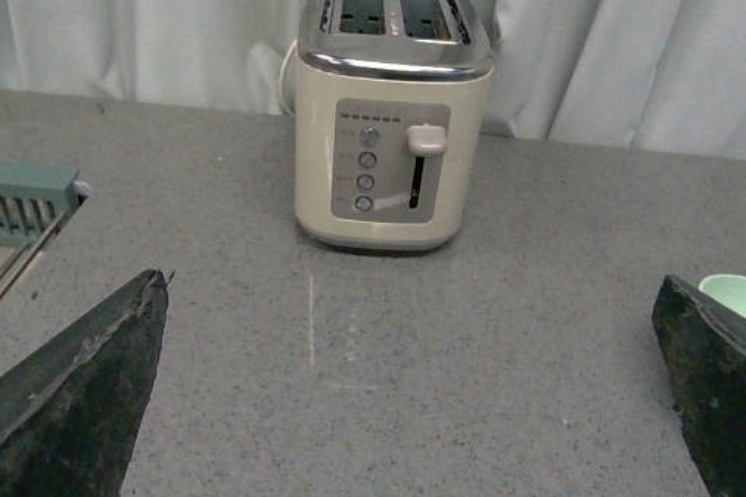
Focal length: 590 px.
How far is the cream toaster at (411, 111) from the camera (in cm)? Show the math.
Real size ≈ 14.3 cm
Endpoints: (296, 108), (481, 114)
Apparent size = √((481 - 296)² + (114 - 108)²) = 185 px
Distance from the camera = focal length × real size / apparent size = 590 × 14.3 / 185 = 45.6 cm
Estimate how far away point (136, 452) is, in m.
0.355
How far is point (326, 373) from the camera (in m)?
0.412
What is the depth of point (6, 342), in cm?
42.2
